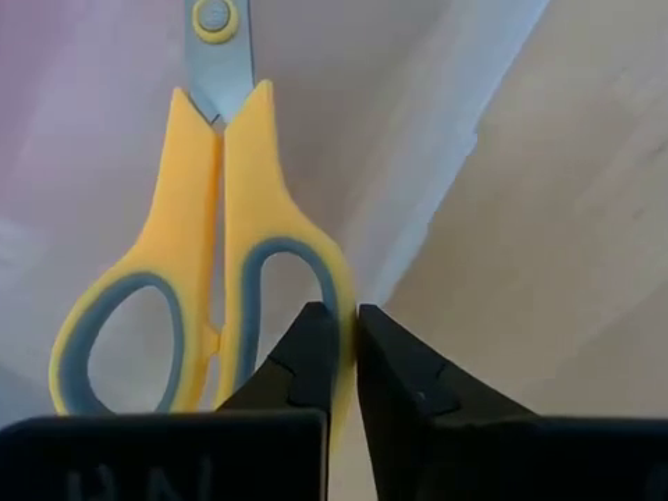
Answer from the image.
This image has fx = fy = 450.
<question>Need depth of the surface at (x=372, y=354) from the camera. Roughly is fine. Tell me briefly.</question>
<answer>The surface at (x=372, y=354) has a depth from the camera of 8 centimetres.</answer>
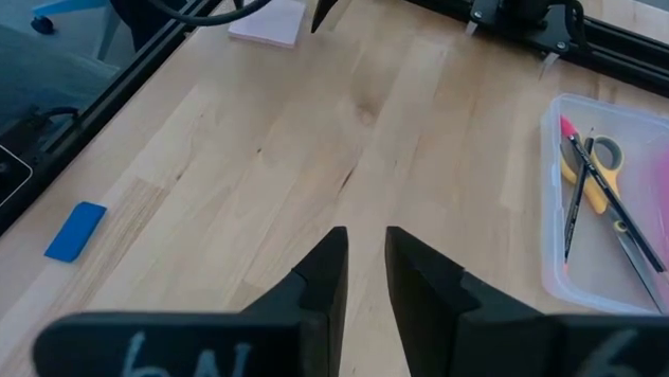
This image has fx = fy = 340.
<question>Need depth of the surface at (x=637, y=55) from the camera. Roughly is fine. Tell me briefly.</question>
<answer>The surface at (x=637, y=55) has a depth from the camera of 45 centimetres.</answer>
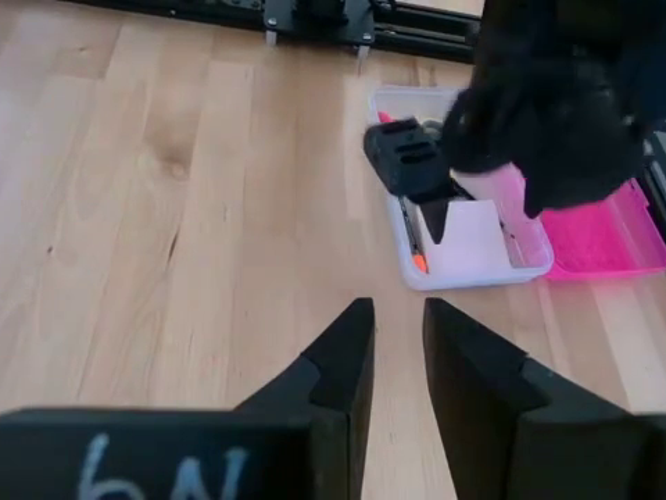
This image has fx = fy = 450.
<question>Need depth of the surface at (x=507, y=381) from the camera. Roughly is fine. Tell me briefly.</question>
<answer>The surface at (x=507, y=381) has a depth from the camera of 7 centimetres.</answer>
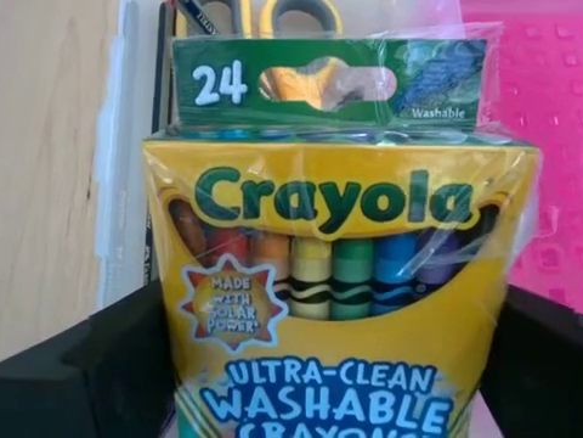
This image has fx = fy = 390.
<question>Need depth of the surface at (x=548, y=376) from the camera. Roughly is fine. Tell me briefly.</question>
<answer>The surface at (x=548, y=376) has a depth from the camera of 7 centimetres.</answer>
